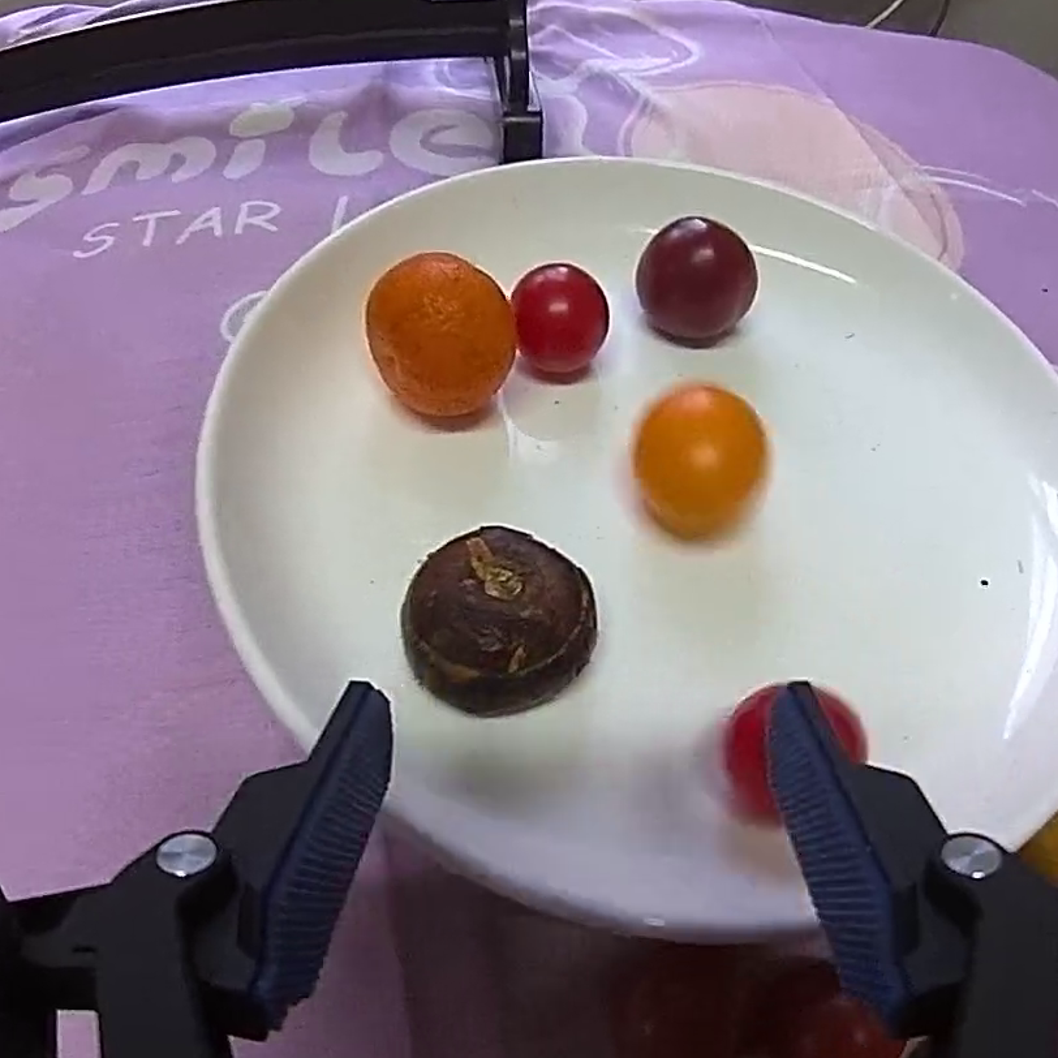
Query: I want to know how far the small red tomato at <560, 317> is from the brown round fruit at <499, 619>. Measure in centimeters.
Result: 9.9 centimeters
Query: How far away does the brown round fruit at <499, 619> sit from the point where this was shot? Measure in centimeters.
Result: 16.2 centimeters
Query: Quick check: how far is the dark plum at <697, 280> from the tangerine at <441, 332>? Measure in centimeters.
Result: 8.4 centimeters
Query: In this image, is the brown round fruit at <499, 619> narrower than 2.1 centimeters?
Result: No
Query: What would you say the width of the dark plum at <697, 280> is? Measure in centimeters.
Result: 3.7 centimeters
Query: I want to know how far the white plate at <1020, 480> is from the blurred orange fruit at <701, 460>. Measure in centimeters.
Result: 11.5 centimeters
